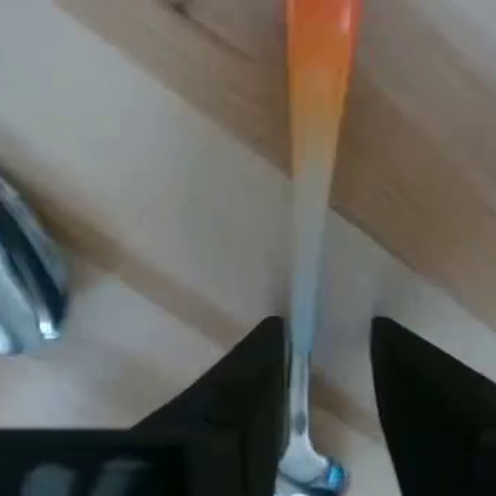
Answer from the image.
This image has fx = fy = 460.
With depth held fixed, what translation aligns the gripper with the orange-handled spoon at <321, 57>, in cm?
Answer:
0.4 centimetres to the left / 6.1 centimetres up
